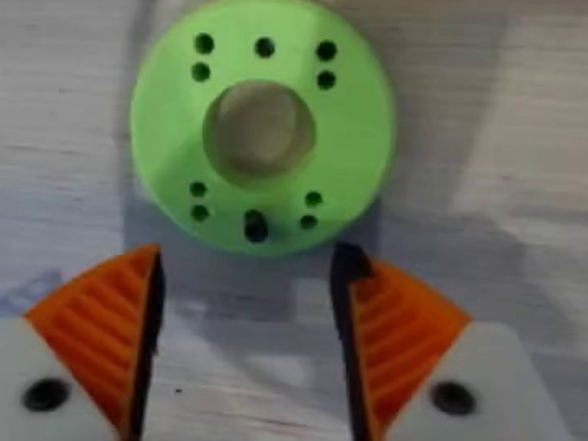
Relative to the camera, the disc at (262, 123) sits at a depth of 21.3 cm.
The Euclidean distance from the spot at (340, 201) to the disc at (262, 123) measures 4.0 cm.
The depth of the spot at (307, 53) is 18.8 cm.
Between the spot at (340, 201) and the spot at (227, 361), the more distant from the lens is the spot at (227, 361).
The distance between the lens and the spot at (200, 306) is 24.4 cm.
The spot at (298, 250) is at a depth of 21.1 cm.
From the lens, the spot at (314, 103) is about 19.4 cm away.
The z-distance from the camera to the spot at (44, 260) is 23.9 cm.
